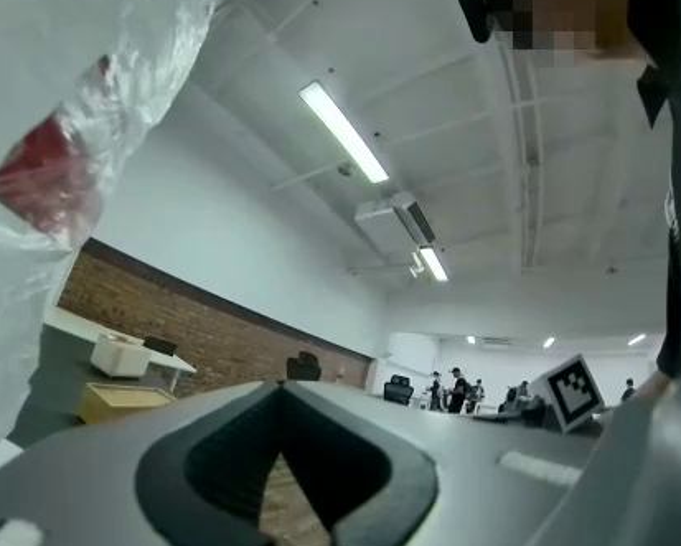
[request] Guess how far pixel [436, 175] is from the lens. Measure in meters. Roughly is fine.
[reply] 2.8
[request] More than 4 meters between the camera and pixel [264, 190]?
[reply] No
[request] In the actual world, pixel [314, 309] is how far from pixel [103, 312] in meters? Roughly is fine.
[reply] 2.6
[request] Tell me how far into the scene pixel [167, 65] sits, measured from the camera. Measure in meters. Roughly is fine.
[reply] 0.1
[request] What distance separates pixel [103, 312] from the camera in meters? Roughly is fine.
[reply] 1.4
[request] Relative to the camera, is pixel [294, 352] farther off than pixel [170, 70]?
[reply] Yes
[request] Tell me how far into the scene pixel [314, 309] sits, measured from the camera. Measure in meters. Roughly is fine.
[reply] 3.5
